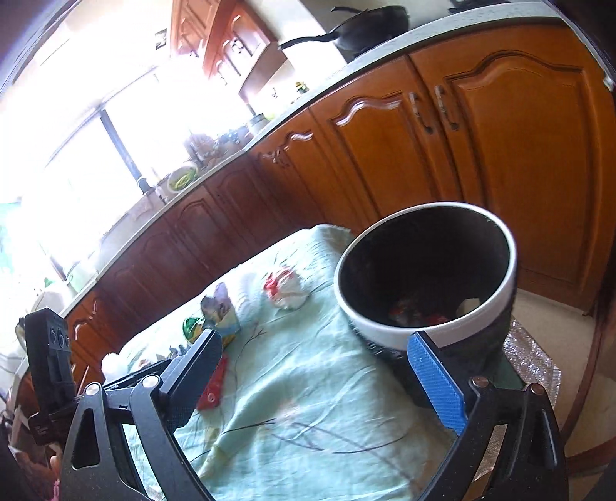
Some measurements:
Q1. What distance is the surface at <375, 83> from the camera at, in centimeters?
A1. Roughly 45.9 centimeters.

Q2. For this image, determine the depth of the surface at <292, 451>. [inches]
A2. I'd say 6.2 inches.

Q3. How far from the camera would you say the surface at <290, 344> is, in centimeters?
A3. 26.7 centimeters from the camera.

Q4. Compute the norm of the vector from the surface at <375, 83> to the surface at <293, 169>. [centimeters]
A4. Somewhere around 74.5 centimeters.

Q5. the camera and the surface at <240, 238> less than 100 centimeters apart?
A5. No

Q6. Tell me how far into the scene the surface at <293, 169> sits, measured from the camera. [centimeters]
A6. Approximately 115.7 centimeters.

